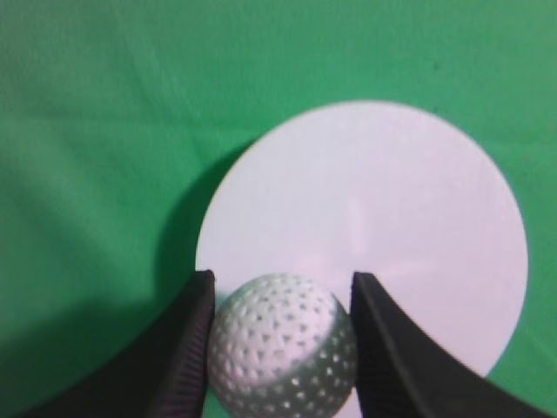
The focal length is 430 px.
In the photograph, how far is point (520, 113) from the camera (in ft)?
0.515

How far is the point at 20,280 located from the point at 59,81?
0.283 feet

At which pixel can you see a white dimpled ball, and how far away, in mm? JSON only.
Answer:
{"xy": [284, 344], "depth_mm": 95}

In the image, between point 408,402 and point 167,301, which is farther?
point 167,301

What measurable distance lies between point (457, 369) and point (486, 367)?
0.103m

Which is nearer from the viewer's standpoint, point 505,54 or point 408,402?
point 408,402

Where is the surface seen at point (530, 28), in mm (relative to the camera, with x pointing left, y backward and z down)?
(-90, -155, -60)

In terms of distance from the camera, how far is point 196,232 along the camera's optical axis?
0.174m

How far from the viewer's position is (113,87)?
17.6 cm

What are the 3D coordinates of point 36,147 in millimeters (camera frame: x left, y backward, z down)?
(101, -181, -20)

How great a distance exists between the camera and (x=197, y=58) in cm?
17.1

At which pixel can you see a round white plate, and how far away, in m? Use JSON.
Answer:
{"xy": [392, 209], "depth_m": 0.157}

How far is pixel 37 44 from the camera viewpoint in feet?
0.586

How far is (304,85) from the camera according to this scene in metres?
0.166

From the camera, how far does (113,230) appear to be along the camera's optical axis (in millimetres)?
179

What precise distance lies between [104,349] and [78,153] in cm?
8.3

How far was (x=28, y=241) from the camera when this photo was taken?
0.184 metres

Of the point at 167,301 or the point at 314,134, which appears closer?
the point at 314,134

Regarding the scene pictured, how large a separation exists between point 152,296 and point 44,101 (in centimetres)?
9.3
